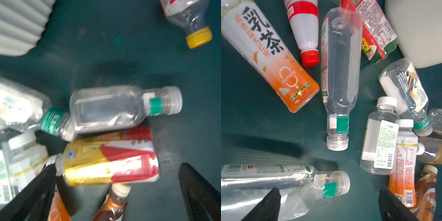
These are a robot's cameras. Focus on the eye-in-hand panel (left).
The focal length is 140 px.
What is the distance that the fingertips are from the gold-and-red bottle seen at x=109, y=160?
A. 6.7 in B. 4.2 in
B.
